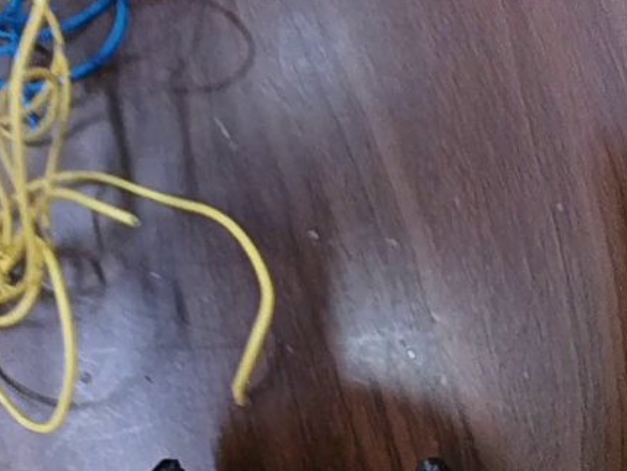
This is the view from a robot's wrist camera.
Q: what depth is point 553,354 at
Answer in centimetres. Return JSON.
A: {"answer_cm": 11.0}
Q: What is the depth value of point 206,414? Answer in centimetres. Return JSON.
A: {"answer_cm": 10.9}
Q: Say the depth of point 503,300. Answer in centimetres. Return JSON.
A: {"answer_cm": 11.2}
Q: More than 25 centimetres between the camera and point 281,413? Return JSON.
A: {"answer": false}
